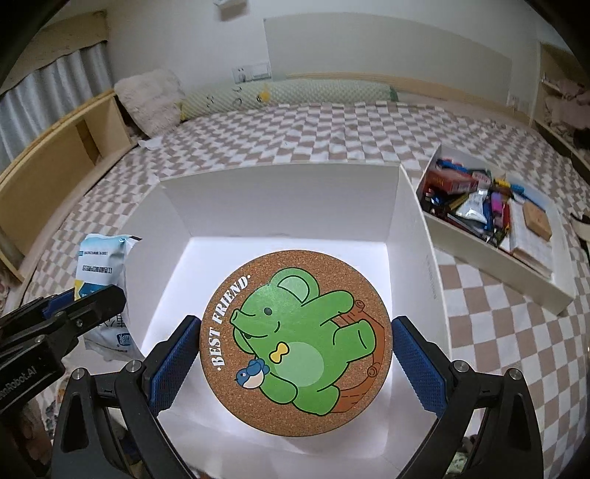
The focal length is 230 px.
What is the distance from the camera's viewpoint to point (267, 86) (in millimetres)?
724

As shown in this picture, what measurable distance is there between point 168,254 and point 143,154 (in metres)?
0.59

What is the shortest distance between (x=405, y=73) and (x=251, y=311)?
42.40 inches

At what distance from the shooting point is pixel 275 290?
4.41 inches

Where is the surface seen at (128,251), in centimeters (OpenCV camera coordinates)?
(-10.4, -0.2, 11.3)

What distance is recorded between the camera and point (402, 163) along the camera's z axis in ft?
1.33

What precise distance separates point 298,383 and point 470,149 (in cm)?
67.5

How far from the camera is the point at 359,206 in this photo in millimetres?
248

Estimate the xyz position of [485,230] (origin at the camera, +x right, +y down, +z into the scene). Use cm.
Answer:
(29.3, -3.6, 26.3)

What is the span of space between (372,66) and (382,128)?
1.487 feet

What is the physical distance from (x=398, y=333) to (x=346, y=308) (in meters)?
0.03

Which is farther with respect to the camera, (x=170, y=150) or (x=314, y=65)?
(x=314, y=65)

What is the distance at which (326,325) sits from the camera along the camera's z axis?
10.4cm

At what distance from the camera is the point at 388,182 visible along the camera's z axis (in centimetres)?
21.5

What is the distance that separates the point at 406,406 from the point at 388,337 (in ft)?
0.28

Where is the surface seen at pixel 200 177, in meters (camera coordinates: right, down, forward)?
(-0.118, -0.092, 0.247)

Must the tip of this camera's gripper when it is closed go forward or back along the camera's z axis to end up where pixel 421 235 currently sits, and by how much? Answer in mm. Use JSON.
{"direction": "forward", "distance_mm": 22}

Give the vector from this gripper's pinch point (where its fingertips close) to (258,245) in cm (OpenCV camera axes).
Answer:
(-5.4, -4.8, 17.9)

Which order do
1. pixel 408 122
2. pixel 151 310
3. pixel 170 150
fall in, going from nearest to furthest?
pixel 151 310
pixel 408 122
pixel 170 150

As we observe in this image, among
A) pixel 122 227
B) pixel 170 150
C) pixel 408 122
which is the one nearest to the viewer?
pixel 122 227

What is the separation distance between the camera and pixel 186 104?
75.5 cm

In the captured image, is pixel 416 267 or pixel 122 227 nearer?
pixel 416 267

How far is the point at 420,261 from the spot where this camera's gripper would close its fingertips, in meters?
0.10

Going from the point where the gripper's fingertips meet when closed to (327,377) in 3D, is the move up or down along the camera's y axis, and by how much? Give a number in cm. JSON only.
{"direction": "down", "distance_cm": 2.0}

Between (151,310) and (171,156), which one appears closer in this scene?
(151,310)

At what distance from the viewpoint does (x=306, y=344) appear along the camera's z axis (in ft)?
0.33

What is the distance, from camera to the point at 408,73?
2.131ft
